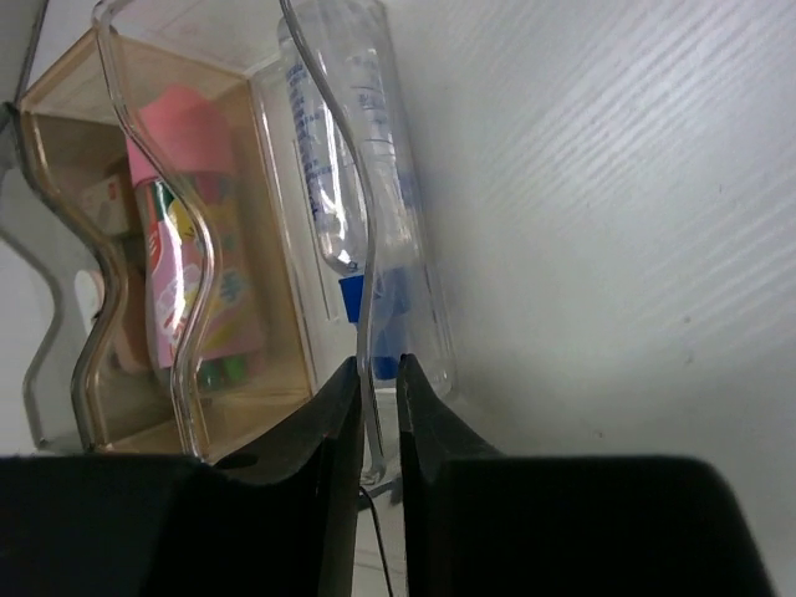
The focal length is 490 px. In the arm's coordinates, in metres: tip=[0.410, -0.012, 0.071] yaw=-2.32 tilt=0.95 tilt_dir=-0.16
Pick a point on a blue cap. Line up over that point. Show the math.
Blue cap: pixel (353, 299)
Spot straight below the gripper: (457, 341)
Error right in the picture ≈ -0.018 m
Error up in the picture ≈ 0.018 m
Picture right, in the arm's axes = (cos(yaw), sin(yaw)) = (cos(-2.32), sin(-2.32)) = (-0.681, -0.732)
Picture up, in the arm's axes = (-sin(yaw), cos(yaw)) = (0.732, -0.681)
Move = error right × picture right + error up × picture up = -0.018 × (-0.681, -0.732) + 0.018 × (0.732, -0.681) = (0.025, 0.001) m
New position = tip + move = (0.410, -0.012) + (0.025, 0.001) = (0.435, -0.011) m
Distance to move = √(0.025² + 0.001²) = 0.025 m
Lined up to begin with (within 0.02 m)? 0.025 ≥ 0.02, so no
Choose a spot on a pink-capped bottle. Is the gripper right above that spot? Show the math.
Pink-capped bottle: pixel (187, 249)
Spot straight below the gripper: (457, 341)
Error right in the picture ≈ -0.089 m
Error up in the picture ≈ 0.035 m
Picture right, in the arm's axes = (cos(yaw), sin(yaw)) = (cos(-2.32), sin(-2.32)) = (-0.681, -0.732)
Picture up, in the arm's axes = (-sin(yaw), cos(yaw)) = (0.732, -0.681)
Move = error right × picture right + error up × picture up = -0.089 × (-0.681, -0.732) + 0.035 × (0.732, -0.681) = (0.086, 0.041) m
New position = tip + move = (0.410, -0.012) + (0.086, 0.041) = (0.496, 0.029) m
Distance to move = √(0.086² + 0.041²) = 0.095 m
Lined up (within 0.02 m)? 0.095 ≥ 0.02, so no
